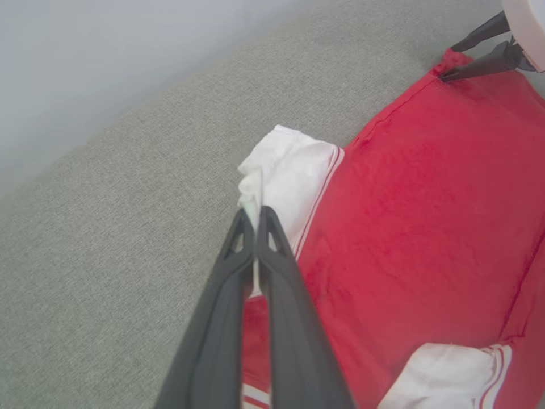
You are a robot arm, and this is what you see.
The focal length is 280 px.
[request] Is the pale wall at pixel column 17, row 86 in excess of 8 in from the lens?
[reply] yep
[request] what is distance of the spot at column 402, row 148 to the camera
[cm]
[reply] 28.9
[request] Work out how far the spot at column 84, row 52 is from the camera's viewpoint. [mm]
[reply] 387
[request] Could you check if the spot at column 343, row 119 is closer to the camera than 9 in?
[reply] nope
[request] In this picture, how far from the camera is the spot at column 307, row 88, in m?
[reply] 0.329
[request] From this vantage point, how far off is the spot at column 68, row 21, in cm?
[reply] 34.8
